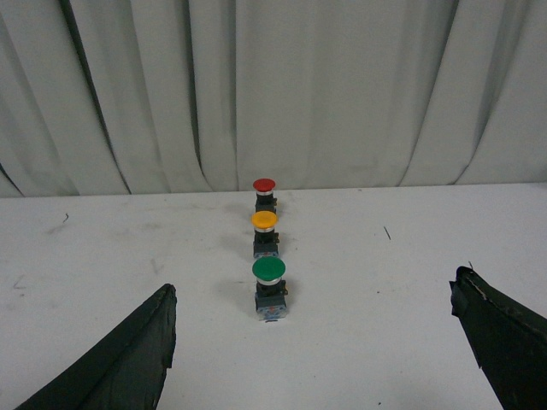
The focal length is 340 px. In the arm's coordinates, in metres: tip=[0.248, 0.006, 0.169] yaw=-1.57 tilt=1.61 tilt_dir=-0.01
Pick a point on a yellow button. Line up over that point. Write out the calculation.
Yellow button: at (266, 231)
Where the gripper would land: below the picture
Gap right in the picture ~ -0.024 m
Gap up in the picture ~ 0.332 m
Picture right, in the arm's axes = (cos(yaw), sin(yaw)) = (cos(-1.57), sin(-1.57)) = (0.001, -1.000)
Picture up, in the arm's axes = (-sin(yaw), cos(yaw)) = (1.000, 0.001)
Move = gap right * picture right + gap up * picture up = -0.024 * (0.001, -1.000) + 0.332 * (1.000, 0.001) = (0.332, 0.024) m
Target = tip + move = (0.248, 0.006) + (0.332, 0.024) = (0.580, 0.030) m
Distance to move = sqrt(0.332**2 + 0.024**2) = 0.333 m
Lined up already (within 0.02 m)? 0.333 >= 0.02, so no
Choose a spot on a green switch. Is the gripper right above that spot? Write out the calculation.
Green switch: at (269, 288)
Where the gripper would land: below the picture
Gap right in the picture ~ -0.018 m
Gap up in the picture ~ 0.225 m
Picture right, in the arm's axes = (cos(yaw), sin(yaw)) = (cos(-1.57), sin(-1.57)) = (0.001, -1.000)
Picture up, in the arm's axes = (-sin(yaw), cos(yaw)) = (1.000, 0.001)
Move = gap right * picture right + gap up * picture up = -0.018 * (0.001, -1.000) + 0.225 * (1.000, 0.001) = (0.225, 0.018) m
Target = tip + move = (0.248, 0.006) + (0.225, 0.018) = (0.473, 0.024) m
Distance to move = sqrt(0.225**2 + 0.018**2) = 0.226 m
Lined up (within 0.02 m)? 0.226 >= 0.02, so no
